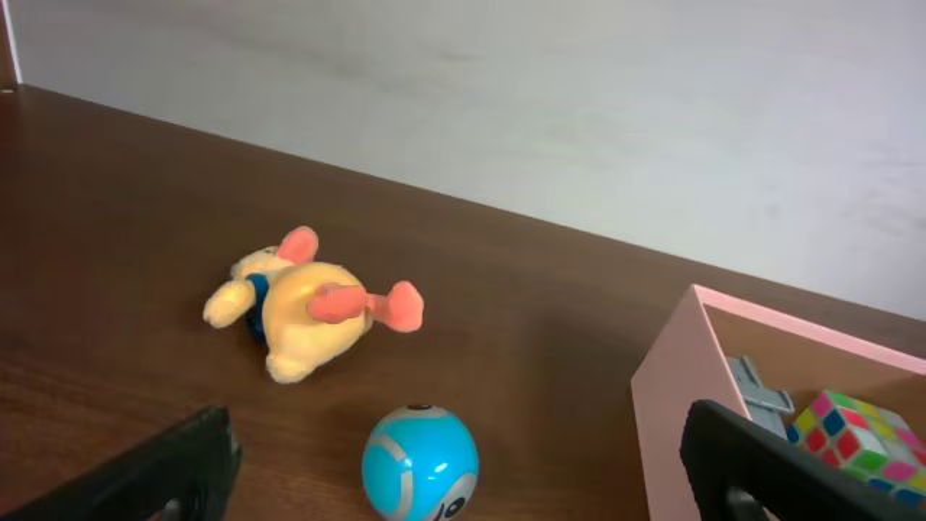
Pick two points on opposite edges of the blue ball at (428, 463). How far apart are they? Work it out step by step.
True size: about 5.6 cm
Edge pixels: (362, 463), (478, 463)
Size in pixels = 478 - 362 = 116 px
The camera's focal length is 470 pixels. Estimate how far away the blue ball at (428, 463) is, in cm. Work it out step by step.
Distance = focal length * true size / size in pixels = 470 * 5.6 / 116 = 22.7 cm
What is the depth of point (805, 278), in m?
0.661
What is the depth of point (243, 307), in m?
0.291
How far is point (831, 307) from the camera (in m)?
0.632
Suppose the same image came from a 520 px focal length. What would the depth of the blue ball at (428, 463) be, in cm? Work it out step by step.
Distance = focal length * true size / size in pixels = 520 * 5.6 / 116 = 25.1 cm
